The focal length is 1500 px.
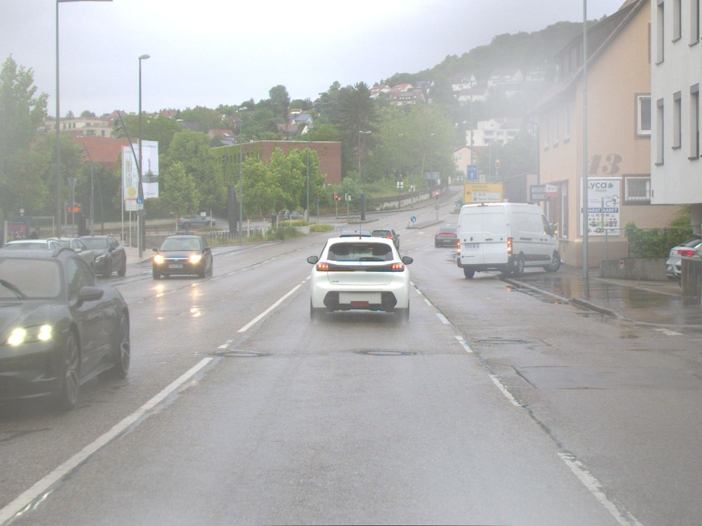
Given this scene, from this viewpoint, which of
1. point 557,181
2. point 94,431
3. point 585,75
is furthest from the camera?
point 557,181

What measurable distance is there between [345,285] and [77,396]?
12.0 m

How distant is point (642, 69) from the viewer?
187 ft

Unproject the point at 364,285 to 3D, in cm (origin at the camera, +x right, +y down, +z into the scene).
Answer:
(22, 37, 2457)

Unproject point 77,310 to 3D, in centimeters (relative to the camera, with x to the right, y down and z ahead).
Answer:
(-234, 40, 1288)

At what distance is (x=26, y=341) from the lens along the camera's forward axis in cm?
1275

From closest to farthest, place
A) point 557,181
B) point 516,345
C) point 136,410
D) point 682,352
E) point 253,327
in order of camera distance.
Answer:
1. point 136,410
2. point 682,352
3. point 516,345
4. point 253,327
5. point 557,181

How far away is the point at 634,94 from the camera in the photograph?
2243 inches

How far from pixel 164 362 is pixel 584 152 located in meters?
42.6

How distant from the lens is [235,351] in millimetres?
19049

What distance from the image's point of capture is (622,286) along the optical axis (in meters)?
57.1

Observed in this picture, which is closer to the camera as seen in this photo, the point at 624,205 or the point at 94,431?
the point at 94,431

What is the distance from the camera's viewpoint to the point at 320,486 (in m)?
9.02

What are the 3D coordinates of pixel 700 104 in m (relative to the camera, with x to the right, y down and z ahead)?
(8.83, -3.98, 37.79)

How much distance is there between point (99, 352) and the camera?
1342 centimetres

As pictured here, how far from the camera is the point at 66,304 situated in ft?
42.8

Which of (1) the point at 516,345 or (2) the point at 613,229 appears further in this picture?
(2) the point at 613,229

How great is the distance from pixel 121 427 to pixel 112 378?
3.81 m

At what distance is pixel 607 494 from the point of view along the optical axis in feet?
29.3

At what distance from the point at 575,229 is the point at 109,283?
50478 mm

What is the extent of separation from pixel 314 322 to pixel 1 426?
12330 mm

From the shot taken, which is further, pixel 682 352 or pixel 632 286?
pixel 632 286

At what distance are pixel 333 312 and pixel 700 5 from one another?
1748 cm
